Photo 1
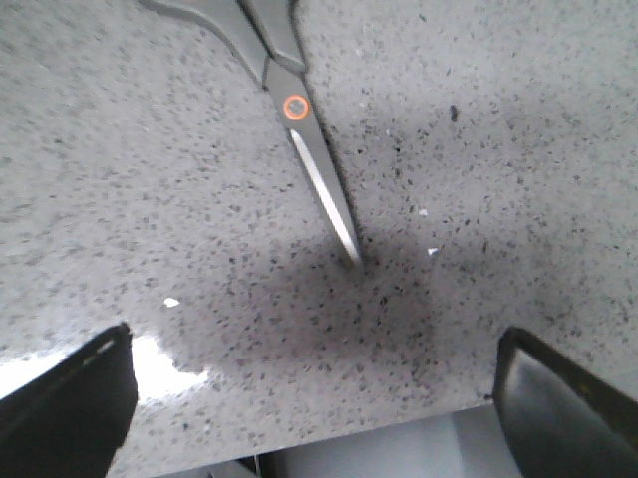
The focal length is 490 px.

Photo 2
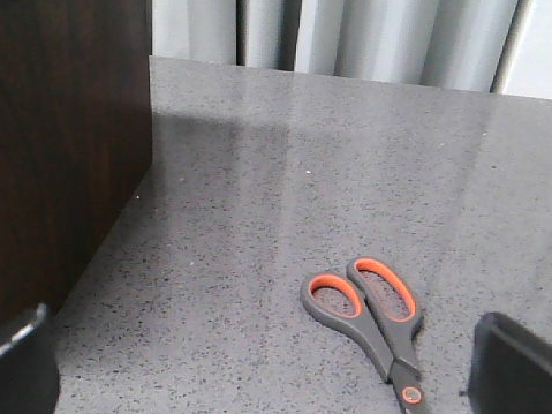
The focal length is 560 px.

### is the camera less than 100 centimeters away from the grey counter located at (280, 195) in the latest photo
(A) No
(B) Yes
(B)

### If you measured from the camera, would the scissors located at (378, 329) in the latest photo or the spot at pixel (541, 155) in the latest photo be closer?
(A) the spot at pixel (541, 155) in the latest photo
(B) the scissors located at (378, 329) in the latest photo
(B)

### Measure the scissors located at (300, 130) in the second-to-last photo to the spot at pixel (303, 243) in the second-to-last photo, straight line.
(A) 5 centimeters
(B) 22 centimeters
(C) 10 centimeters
(A)

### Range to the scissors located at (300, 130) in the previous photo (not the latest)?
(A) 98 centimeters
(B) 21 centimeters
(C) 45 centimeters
(B)

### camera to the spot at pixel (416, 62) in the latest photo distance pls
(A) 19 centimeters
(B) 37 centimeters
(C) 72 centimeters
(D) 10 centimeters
(C)

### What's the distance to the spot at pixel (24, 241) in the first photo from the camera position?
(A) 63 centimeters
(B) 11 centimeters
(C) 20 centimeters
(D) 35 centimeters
(C)

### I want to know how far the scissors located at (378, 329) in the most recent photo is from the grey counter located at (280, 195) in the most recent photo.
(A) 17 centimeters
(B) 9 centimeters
(A)

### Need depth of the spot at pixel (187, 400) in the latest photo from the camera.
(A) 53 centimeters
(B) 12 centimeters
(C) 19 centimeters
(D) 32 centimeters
(D)

